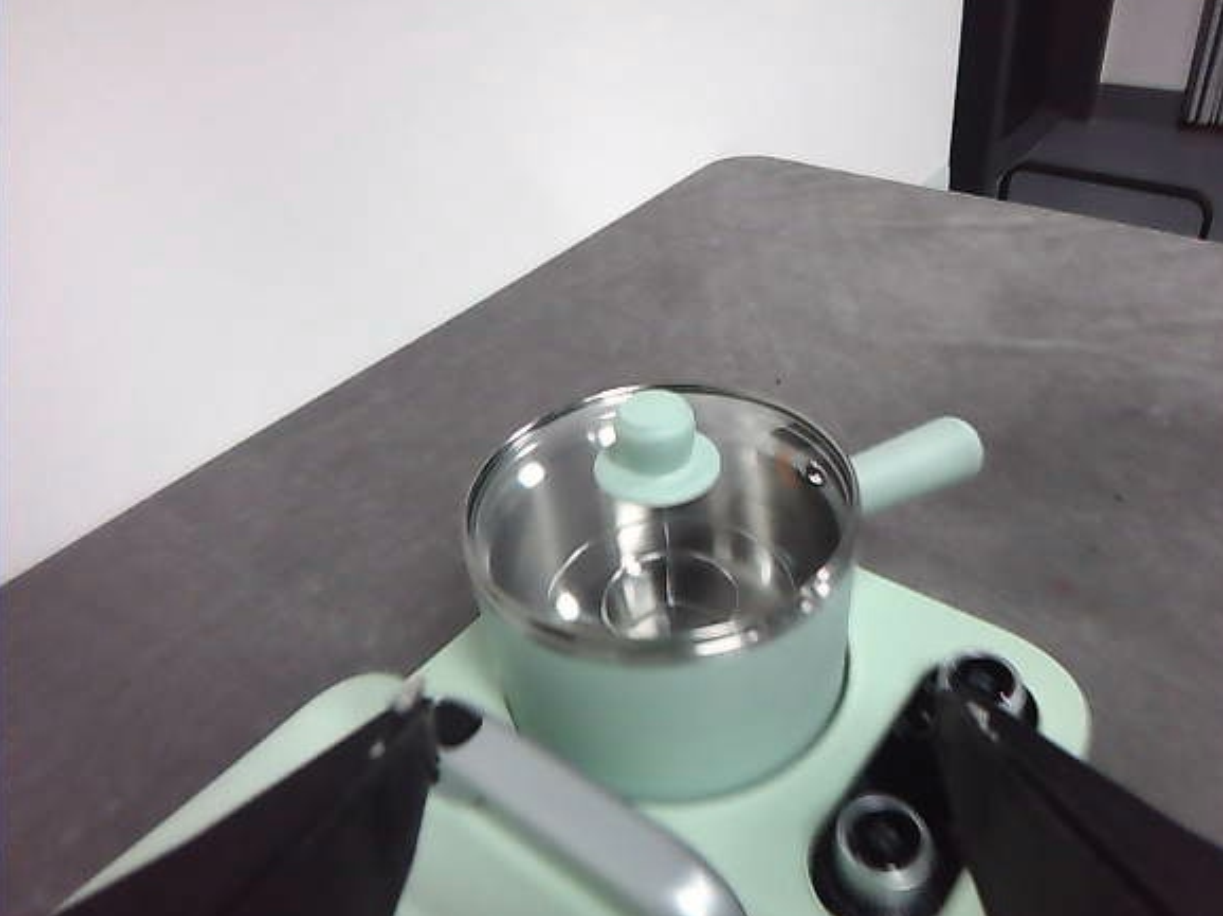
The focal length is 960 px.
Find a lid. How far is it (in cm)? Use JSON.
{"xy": [656, 553], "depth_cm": 44.0}
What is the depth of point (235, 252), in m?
0.641
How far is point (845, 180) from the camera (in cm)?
98.2
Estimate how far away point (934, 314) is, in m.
0.765
